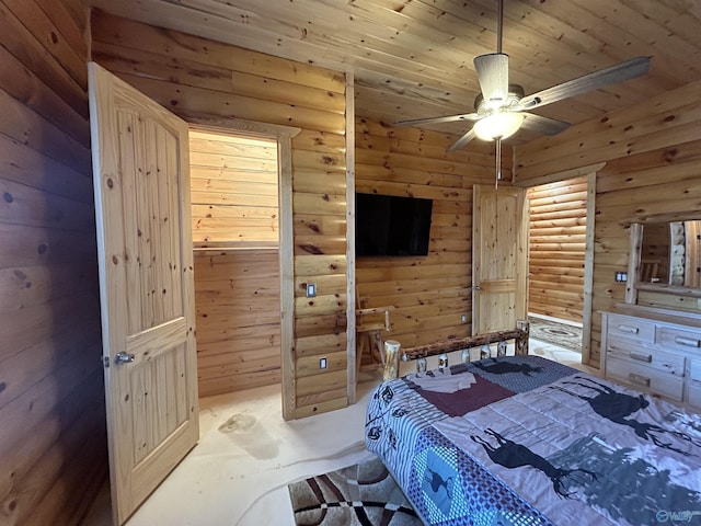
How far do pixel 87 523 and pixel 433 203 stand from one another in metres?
4.04

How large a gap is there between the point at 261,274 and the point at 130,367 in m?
1.63

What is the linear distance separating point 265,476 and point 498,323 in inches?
144

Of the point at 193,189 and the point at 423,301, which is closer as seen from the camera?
the point at 193,189

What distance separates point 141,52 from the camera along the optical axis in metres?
2.03

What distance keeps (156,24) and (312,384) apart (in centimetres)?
291

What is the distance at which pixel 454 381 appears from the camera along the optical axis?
179cm

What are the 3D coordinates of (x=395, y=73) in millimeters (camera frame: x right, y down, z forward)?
(402, -1670, 2688)

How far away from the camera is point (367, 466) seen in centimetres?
199

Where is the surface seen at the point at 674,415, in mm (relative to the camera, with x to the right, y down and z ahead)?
(1500, 708, 1409)

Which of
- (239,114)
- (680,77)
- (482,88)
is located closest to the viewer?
(482,88)

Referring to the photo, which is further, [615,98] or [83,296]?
[615,98]

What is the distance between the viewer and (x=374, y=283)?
3701 millimetres

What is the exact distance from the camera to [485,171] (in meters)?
4.33

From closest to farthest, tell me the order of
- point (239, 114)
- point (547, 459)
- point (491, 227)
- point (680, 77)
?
point (547, 459), point (239, 114), point (680, 77), point (491, 227)

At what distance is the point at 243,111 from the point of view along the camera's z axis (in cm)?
232

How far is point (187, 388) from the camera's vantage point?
7.15 feet

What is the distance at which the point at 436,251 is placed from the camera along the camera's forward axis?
408 cm

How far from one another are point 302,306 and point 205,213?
1423 mm

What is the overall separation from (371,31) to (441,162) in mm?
2198

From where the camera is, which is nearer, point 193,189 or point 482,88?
point 482,88

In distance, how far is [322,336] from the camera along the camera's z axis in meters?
2.70

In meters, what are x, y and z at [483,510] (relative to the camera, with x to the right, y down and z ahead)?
(0.43, 0.80, 0.99)
